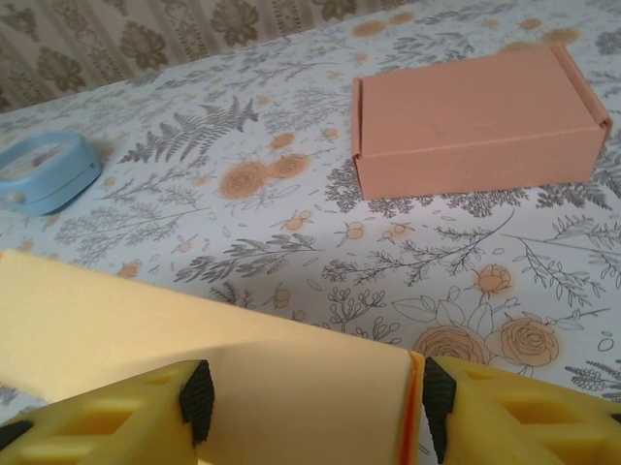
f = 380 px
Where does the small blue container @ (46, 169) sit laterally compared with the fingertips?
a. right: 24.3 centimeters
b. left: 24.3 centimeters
b
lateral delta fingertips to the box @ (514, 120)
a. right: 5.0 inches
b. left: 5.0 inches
a
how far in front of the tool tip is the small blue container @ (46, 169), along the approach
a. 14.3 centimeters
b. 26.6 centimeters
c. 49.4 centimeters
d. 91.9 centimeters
b
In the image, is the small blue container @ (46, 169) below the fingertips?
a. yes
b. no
b
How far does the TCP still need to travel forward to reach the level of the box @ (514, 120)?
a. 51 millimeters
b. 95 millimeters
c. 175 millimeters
c
